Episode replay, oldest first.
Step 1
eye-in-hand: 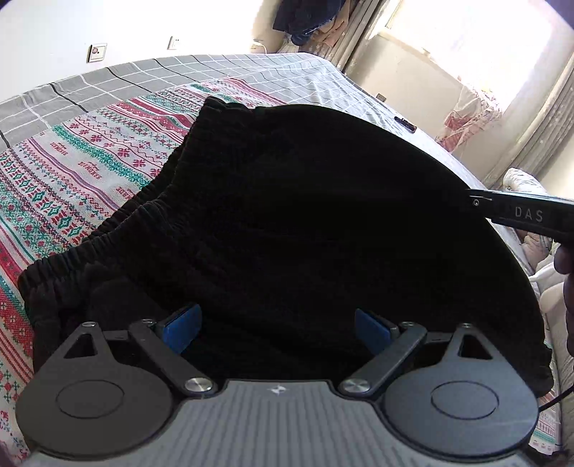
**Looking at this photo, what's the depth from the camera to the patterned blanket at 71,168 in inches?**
Roughly 8.6 inches.

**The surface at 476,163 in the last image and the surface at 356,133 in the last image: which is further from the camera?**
It would be the surface at 476,163 in the last image.

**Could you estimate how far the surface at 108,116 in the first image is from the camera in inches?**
Around 11.8 inches.

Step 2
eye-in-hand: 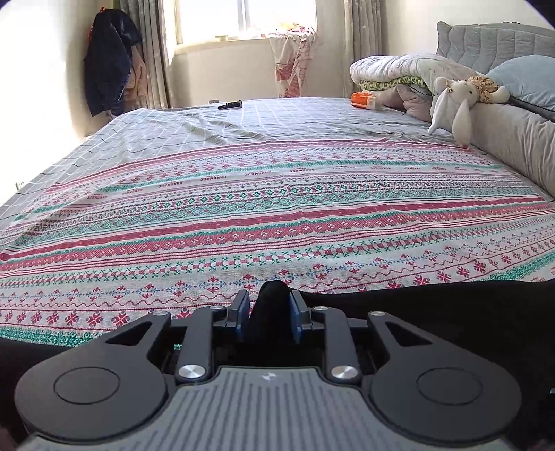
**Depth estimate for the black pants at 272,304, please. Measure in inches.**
Somewhere near 5.8 inches.

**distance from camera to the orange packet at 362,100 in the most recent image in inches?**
39.8 inches or so.

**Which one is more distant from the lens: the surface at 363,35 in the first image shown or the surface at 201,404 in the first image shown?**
The surface at 363,35 in the first image shown is farther.

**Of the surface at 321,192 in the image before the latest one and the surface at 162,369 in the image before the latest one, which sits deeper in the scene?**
It's the surface at 321,192 in the image before the latest one.

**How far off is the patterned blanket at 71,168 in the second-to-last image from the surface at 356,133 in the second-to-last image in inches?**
I get 11.2 inches.

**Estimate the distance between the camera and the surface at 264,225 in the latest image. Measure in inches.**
Around 10.9 inches.

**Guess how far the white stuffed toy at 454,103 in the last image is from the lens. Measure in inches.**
It's about 21.7 inches away.

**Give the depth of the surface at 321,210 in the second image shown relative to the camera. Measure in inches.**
It's about 11.7 inches away.

